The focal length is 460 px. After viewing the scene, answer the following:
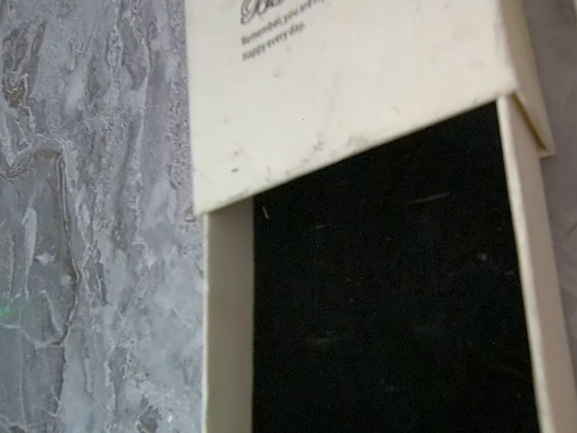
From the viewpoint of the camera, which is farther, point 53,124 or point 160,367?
point 53,124

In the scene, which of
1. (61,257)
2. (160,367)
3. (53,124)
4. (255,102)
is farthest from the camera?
(53,124)

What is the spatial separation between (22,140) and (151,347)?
0.499 feet

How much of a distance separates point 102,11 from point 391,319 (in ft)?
0.694

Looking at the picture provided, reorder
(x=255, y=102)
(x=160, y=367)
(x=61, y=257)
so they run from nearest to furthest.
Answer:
(x=255, y=102) → (x=160, y=367) → (x=61, y=257)

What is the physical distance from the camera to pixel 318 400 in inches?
4.03

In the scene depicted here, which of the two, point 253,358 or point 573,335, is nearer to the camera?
point 573,335

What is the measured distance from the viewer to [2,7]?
1.068 feet

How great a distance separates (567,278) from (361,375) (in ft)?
0.163

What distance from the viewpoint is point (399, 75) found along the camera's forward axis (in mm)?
86

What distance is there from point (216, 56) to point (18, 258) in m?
0.189

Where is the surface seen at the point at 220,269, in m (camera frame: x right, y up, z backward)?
(-0.015, -0.012, -0.116)

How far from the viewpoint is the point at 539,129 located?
83 millimetres

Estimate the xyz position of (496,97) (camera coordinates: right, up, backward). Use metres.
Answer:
(0.035, 0.019, -0.073)

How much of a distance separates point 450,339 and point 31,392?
21.4 centimetres

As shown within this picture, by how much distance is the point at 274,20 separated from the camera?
11.0 centimetres

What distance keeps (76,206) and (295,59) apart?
0.528ft

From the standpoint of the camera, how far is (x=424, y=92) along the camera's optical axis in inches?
3.20

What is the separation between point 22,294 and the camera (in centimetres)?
25.5

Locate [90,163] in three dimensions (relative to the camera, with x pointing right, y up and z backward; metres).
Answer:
(-0.083, 0.021, -0.230)

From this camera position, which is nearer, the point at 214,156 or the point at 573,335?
the point at 573,335

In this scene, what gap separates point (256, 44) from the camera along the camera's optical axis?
0.113 m

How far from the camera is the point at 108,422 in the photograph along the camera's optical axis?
0.194 metres
